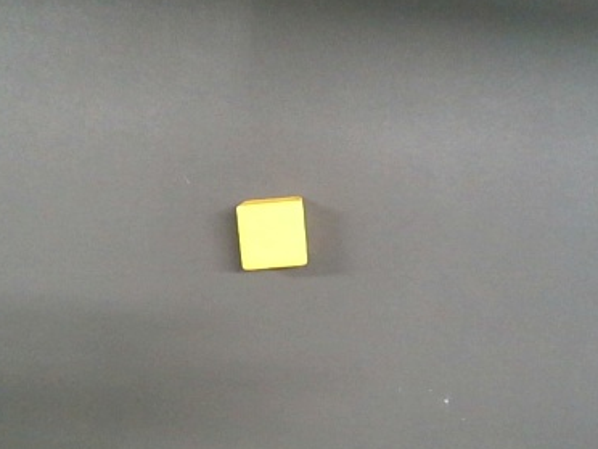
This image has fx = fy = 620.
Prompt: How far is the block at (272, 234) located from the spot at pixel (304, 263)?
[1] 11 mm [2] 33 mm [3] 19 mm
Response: [2]

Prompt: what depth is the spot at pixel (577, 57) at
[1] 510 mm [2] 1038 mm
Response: [1]

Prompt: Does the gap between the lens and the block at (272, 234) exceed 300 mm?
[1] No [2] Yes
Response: [2]

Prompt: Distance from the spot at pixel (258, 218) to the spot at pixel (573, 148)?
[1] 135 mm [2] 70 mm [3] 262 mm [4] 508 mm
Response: [3]

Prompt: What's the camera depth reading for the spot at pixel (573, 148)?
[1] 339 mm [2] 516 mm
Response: [2]

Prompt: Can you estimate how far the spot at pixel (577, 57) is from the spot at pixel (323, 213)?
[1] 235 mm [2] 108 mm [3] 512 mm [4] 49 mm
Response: [1]

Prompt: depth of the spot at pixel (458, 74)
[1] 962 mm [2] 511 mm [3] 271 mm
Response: [2]

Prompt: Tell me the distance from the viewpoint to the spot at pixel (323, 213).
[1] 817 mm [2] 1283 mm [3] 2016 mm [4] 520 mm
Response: [4]

